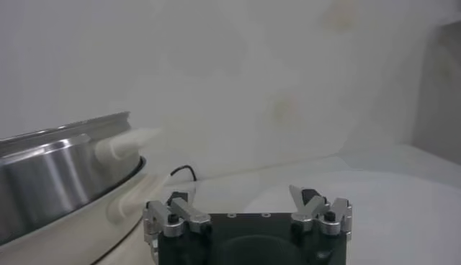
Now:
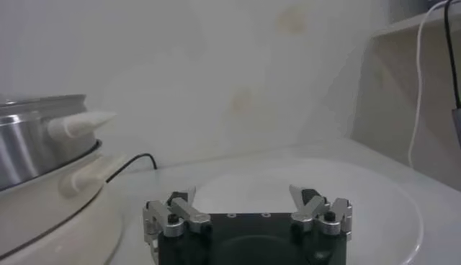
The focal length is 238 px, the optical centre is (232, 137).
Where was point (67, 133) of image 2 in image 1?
[113, 155]
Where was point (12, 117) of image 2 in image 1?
[63, 141]
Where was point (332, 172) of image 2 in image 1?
[399, 188]
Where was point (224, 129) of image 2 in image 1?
[266, 138]
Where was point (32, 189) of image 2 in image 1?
[81, 216]
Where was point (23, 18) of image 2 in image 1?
[73, 39]
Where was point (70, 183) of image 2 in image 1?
[118, 207]
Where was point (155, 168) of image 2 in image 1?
[195, 180]
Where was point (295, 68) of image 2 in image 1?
[343, 69]
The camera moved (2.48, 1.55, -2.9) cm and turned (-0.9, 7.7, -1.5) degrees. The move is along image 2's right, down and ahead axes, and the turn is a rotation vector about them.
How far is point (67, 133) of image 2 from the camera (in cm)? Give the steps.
In image 1: (113, 155)
Lens distortion: small
Corrected for the turn = (113, 155) rotated by (0.9, -7.7, 1.5) degrees = (70, 149)
Parallax in y = 149 - 133 = 16 px
Pixels from centre = 149 - 137 = 12 px
Depth = (focal length × move down - pixels from centre × move ahead) / parallax = (238 × 1.55 - 12 × (-2.9)) / 16 = (368.9 - (-34.8)) / 16 = 403.7 / 16 = 25.2 cm
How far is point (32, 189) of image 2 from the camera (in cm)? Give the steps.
In image 1: (81, 216)
Lens distortion: small
Corrected for the turn = (81, 216) rotated by (0.9, -7.7, 1.5) degrees = (30, 215)
Parallax in y = 215 - 189 = 26 px
Pixels from centre = 215 - 137 = 78 px
Depth = (focal length × move down - pixels from centre × move ahead) / parallax = (238 × 1.55 - 78 × (-2.9)) / 26 = (368.9 - (-226.2)) / 26 = 595.1 / 26 = 22.9 cm
